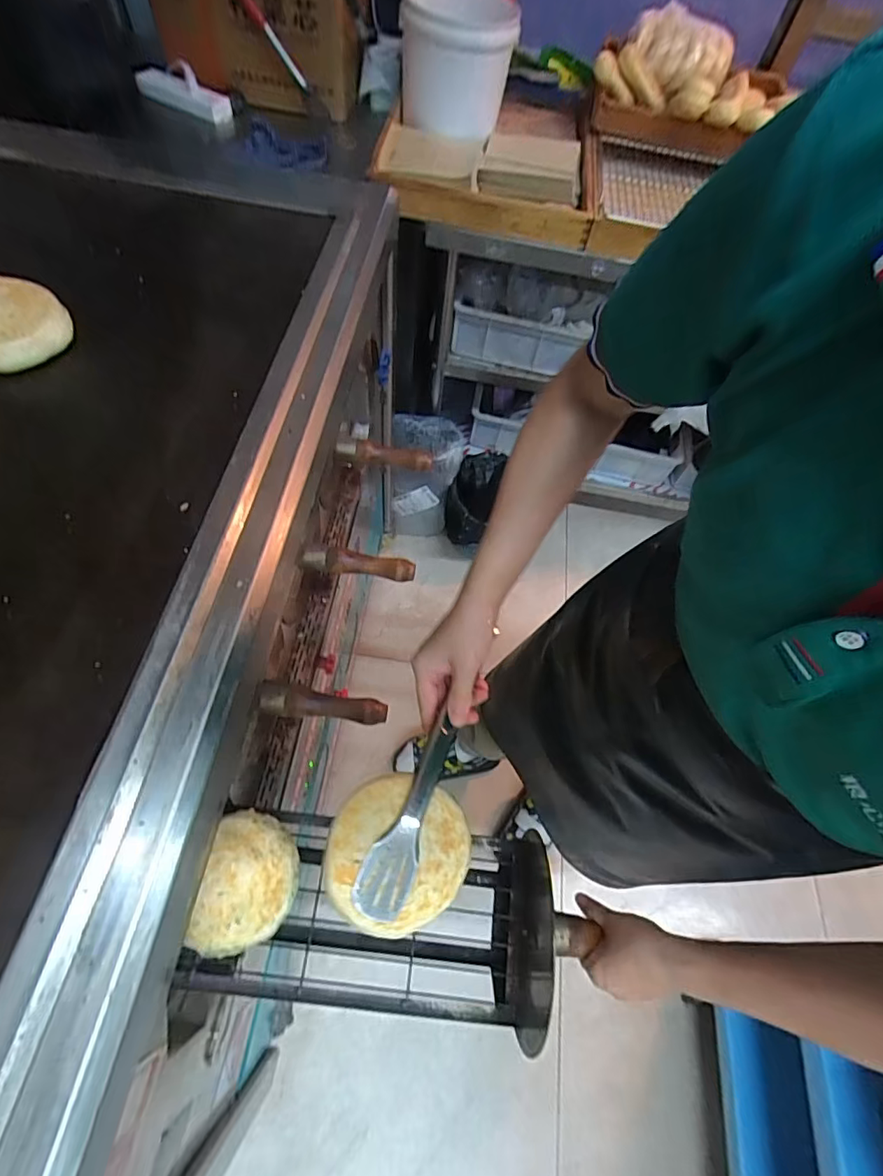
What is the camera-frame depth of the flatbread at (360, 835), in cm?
42.3
